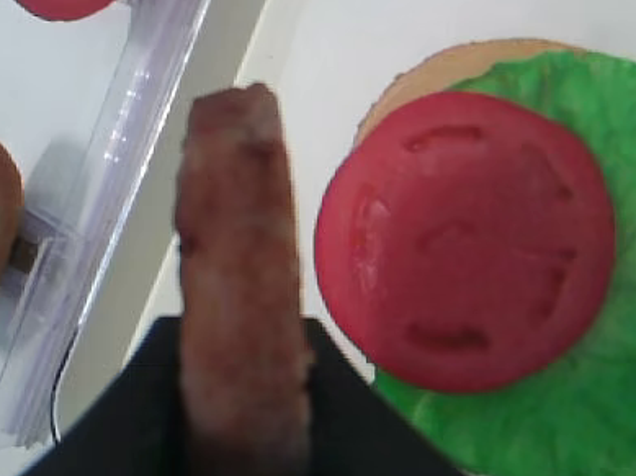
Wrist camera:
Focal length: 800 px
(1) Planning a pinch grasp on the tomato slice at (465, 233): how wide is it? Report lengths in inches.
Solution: 3.1
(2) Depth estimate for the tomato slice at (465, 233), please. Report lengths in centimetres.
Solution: 22.0
